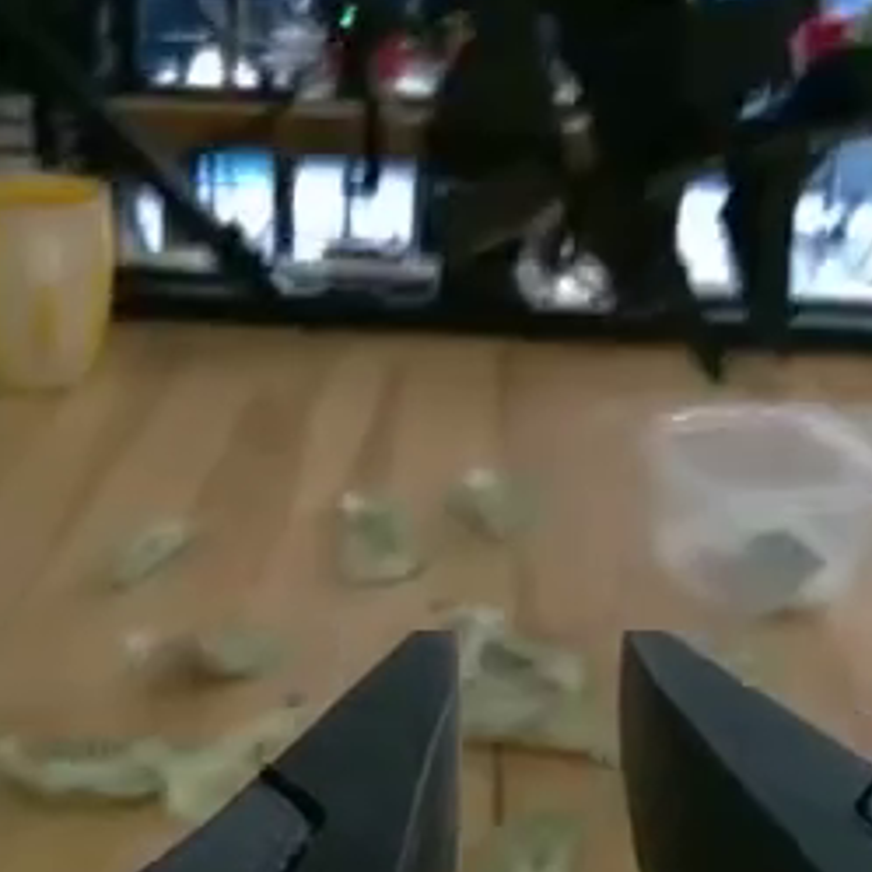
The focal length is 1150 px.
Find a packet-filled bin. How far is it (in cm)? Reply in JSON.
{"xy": [29, 243], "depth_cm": 57.4}
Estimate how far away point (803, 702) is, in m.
0.391
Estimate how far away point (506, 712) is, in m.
0.361
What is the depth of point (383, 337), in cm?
73.0
